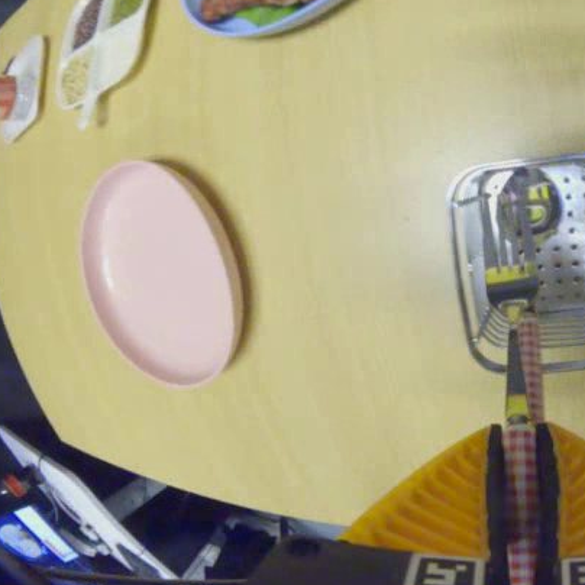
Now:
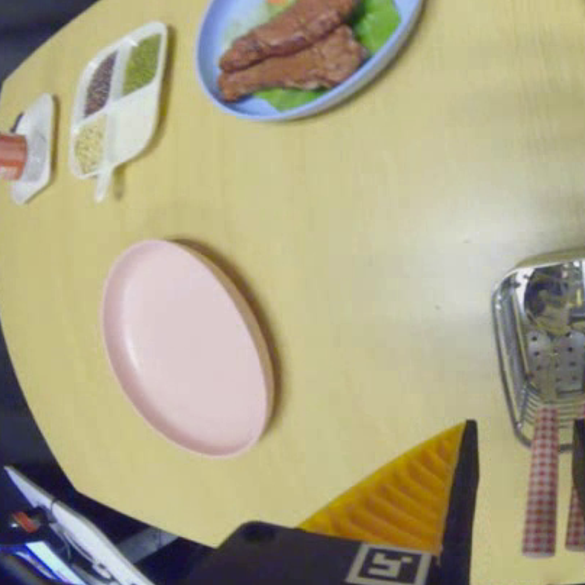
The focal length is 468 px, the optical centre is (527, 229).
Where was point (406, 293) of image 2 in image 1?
[374, 206]
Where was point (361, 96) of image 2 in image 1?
[340, 10]
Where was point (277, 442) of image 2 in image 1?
[245, 370]
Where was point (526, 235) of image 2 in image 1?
[499, 142]
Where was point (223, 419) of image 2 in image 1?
[192, 344]
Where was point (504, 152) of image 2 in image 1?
[481, 65]
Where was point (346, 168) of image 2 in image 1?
[322, 82]
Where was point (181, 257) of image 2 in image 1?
[159, 176]
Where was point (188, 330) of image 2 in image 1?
[162, 253]
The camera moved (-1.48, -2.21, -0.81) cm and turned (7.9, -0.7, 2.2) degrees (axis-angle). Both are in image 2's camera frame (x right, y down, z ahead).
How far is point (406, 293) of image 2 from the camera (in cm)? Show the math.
In image 1: (374, 206)
Lens distortion: too large to triangulate
Depth: about 30.4 cm
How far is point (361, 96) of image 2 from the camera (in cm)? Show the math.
In image 1: (340, 10)
Lens distortion: too large to triangulate
Depth: about 31.1 cm
